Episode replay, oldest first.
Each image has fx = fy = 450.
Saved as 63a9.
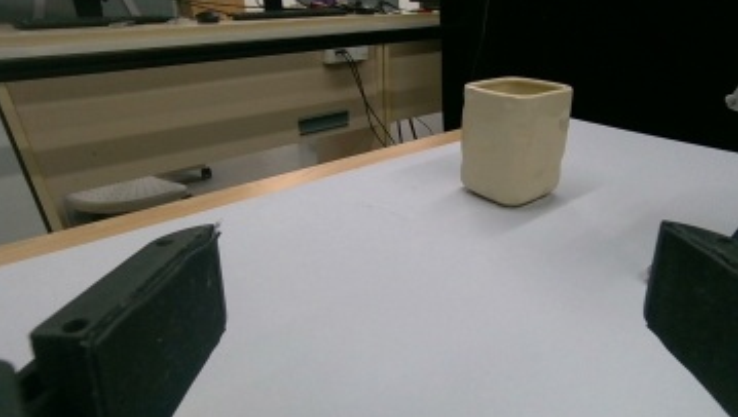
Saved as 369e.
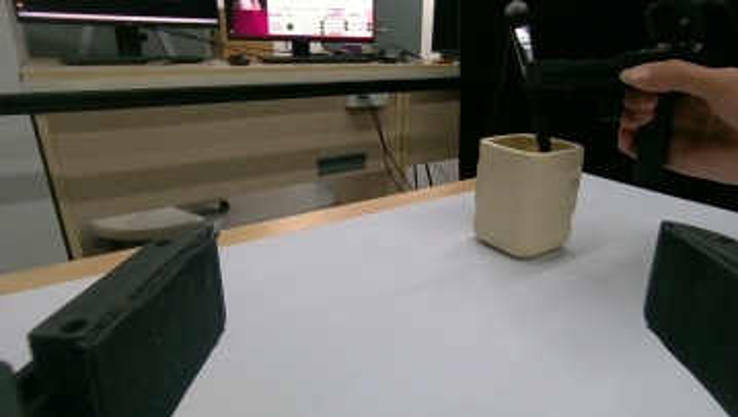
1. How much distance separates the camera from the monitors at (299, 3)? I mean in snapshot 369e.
The estimated depth of the monitors at (299, 3) from the camera is 179cm.
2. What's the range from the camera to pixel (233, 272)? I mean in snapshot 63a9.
From the lens, pixel (233, 272) is about 35cm away.
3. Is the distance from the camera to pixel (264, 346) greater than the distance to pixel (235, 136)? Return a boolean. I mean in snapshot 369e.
False
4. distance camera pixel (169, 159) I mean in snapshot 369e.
The photo places pixel (169, 159) at a depth of 140cm.
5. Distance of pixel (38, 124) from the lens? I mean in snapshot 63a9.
Along the camera's viewing axis, pixel (38, 124) is 120cm out.
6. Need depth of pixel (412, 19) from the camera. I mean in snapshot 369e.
The photo places pixel (412, 19) at a depth of 326cm.
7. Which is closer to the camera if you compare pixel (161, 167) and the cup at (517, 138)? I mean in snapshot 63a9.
Pixel (161, 167) and the cup at (517, 138) differ in depth, and the closer of them is the cup at (517, 138).
